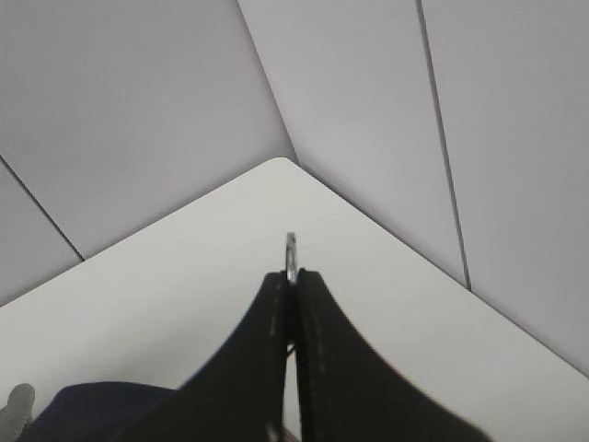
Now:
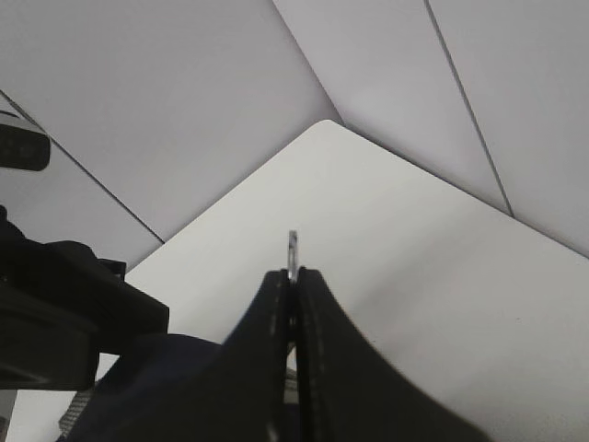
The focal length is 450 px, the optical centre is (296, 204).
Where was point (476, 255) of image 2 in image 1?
[432, 325]
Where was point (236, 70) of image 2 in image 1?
[200, 90]
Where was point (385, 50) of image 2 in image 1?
[368, 101]
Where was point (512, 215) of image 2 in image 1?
[470, 288]
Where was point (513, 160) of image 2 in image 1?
[486, 235]
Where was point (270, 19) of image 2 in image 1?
[243, 47]
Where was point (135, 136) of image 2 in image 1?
[74, 139]
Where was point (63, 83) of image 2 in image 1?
[2, 66]
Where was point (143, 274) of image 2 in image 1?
[52, 293]
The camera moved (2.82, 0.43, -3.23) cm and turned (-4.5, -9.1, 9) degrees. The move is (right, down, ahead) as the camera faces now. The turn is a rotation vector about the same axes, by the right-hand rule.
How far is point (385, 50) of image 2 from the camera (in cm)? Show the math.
In image 1: (368, 101)
Lens distortion: small
Without the rotation = (368, 101) rotated by (4.5, 9.1, -9) degrees = (425, 42)
Shift in x = 425 - 385 = 40 px
Pixels from centre = 425 - 296 = 129 px
Depth = (focal length · move right - pixels from centre · move ahead) / shift = (450 · 2.82 - 129 · (-3.23)) / 40 = (1269 - (-416.67)) / 40 = 1685.67 / 40 = 42.1 cm
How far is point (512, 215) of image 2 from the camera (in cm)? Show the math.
In image 1: (470, 288)
Lens distortion: small
Without the rotation = (470, 288) rotated by (4.5, 9.1, -9) degrees = (565, 221)
Shift in x = 565 - 512 = 53 px
Pixels from centre = 565 - 296 = 269 px
Depth = (focal length · move right - pixels from centre · move ahead) / shift = (450 · 2.82 - 269 · (-3.23)) / 53 = (1269 - (-868.87)) / 53 = 2137.87 / 53 = 40.3 cm
